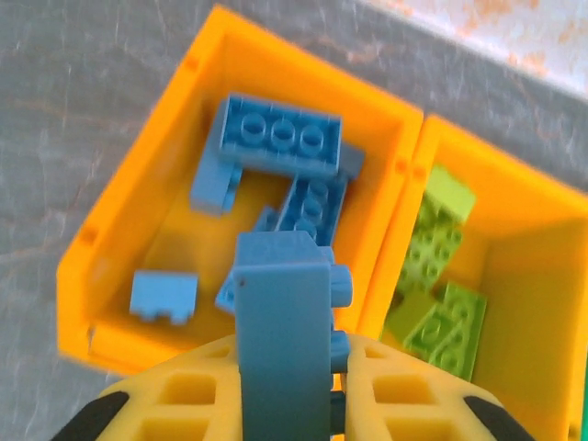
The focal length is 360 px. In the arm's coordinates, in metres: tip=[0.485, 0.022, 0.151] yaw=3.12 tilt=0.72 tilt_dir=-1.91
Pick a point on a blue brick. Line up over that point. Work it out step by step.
Blue brick: pixel (281, 303)
Where the gripper would land: (294, 355)
Error right in the picture ≈ -0.009 m
Error up in the picture ≈ 0.013 m
Picture right, in the arm's axes = (cos(yaw), sin(yaw)) = (cos(3.12), sin(3.12)) = (-1.000, 0.022)
Picture up, in the arm's axes = (-sin(yaw), cos(yaw)) = (-0.022, -1.000)
Move = error right × picture right + error up × picture up = -0.009 × (-1.000, 0.022) + 0.013 × (-0.022, -1.000) = (0.009, -0.013) m
Target = tip + move = (0.485, 0.022) + (0.009, -0.013) = (0.494, 0.009) m
Length of the move = √(0.009² + (-0.013)²) = 0.016 m
Lined up to begin with (within 0.02 m)? 0.016 < 0.02, so yes
